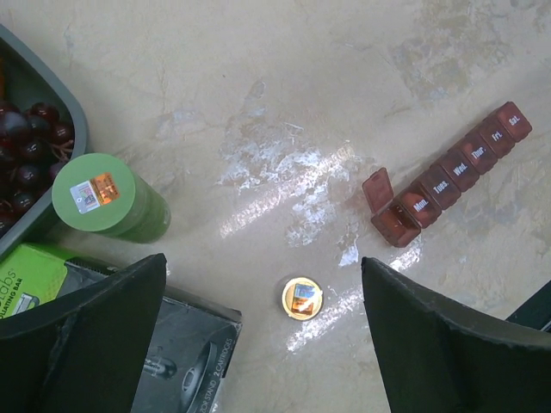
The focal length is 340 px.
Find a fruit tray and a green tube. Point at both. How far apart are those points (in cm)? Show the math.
Fruit tray: pixel (31, 83), depth: about 29.7 cm
Green tube: pixel (100, 198), depth: about 20.2 cm
Offset across the image: about 15.6 cm
Depth offset = 29.7 - 20.2 = 9.5 cm
Straight-line distance = sqrt(offset across the image^2 + depth offset^2) = sqrt(15.6^2 + 9.5^2) = 18.3 cm
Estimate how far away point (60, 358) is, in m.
0.08
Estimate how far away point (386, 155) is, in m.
0.34
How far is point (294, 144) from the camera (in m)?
0.34
